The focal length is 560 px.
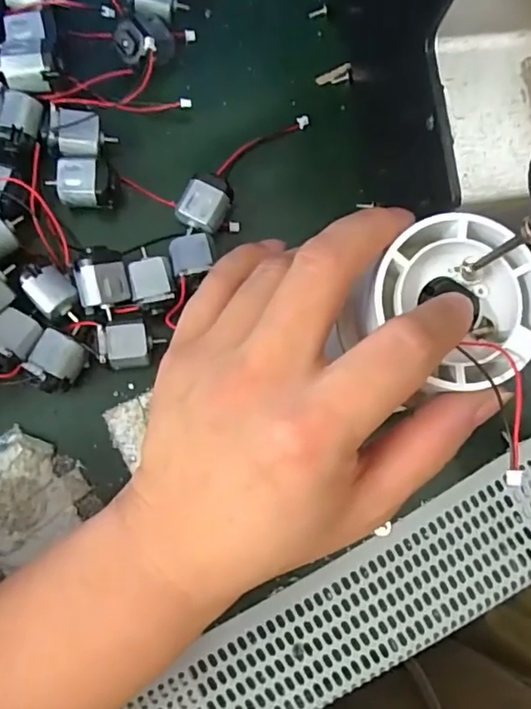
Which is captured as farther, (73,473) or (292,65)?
(292,65)

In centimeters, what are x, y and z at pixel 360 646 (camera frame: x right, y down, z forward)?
(4.0, 12.3, 23.3)

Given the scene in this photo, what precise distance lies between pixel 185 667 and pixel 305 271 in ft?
0.569

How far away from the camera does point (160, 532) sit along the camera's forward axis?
16.8 centimetres

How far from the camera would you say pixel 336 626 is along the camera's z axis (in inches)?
9.24

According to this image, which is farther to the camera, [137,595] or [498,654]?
[498,654]

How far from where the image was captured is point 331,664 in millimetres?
232

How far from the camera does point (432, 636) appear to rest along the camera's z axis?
0.772ft

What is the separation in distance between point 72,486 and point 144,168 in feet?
0.460

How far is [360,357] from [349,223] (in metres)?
0.042

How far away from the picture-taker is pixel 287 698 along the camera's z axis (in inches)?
9.01

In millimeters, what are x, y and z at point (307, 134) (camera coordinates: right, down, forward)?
(19, -101, 258)

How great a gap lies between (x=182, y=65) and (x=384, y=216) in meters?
0.145

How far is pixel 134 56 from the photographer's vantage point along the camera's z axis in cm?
23.5

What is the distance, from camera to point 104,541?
17.3 cm

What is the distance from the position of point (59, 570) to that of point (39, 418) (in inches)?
3.17

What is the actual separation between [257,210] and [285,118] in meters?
0.046

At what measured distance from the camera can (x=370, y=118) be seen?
25.8cm

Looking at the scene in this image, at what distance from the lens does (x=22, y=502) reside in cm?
22.8

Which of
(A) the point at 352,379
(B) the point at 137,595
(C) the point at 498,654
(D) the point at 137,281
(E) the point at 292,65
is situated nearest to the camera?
(A) the point at 352,379

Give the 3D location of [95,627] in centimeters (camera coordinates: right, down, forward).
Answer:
(-4.9, 7.9, 16.1)

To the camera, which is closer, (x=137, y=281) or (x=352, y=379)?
(x=352, y=379)

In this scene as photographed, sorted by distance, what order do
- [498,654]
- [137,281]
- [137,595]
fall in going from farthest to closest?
[498,654]
[137,281]
[137,595]
